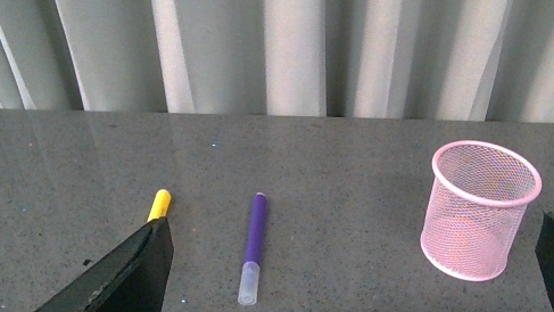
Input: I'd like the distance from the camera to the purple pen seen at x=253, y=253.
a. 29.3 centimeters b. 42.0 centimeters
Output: b.
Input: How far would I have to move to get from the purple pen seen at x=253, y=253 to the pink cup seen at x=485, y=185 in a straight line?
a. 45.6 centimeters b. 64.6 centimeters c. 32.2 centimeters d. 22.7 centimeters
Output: d.
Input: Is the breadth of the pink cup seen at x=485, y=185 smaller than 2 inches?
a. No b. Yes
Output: a.
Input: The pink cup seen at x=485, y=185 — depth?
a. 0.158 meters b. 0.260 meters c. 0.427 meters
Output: c.
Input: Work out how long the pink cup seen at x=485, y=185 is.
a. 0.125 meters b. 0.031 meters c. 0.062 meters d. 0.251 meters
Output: a.
